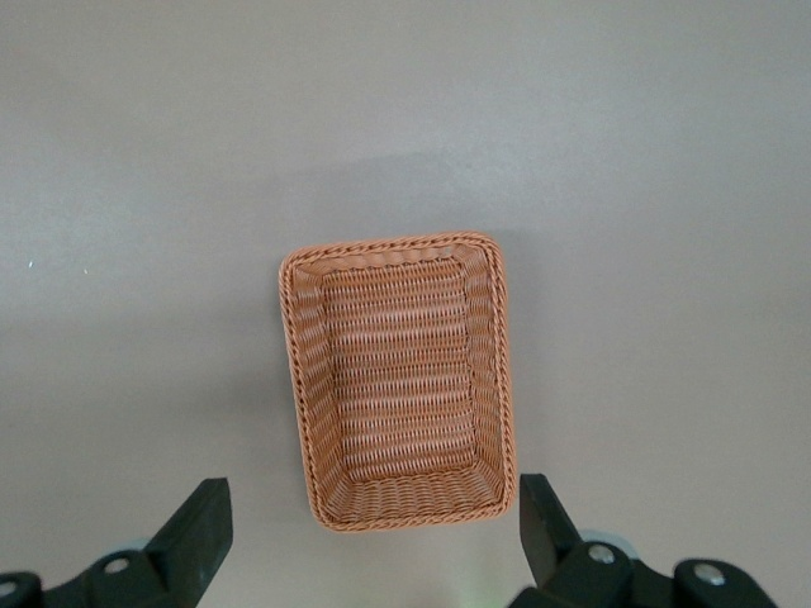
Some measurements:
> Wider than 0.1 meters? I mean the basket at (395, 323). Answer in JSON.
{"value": true}
